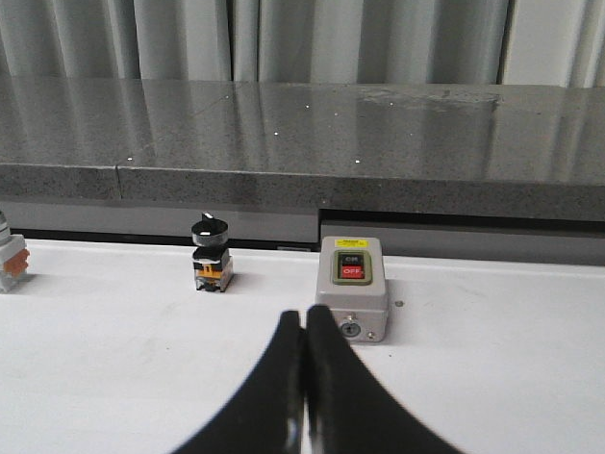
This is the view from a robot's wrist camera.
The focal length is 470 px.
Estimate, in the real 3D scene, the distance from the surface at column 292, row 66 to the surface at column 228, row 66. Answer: Close to 15 cm.
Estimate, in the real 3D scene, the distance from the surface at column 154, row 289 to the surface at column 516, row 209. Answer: Close to 37 cm.
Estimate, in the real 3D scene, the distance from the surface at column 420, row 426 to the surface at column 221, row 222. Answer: Close to 40 cm.
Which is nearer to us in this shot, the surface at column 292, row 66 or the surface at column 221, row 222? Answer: Closer: the surface at column 221, row 222
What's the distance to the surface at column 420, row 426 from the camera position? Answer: Maybe 7 cm.
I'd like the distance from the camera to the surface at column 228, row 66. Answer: About 107 cm from the camera.
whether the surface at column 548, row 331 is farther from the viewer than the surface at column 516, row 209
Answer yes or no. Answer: no
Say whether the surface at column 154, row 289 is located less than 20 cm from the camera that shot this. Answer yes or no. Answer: no
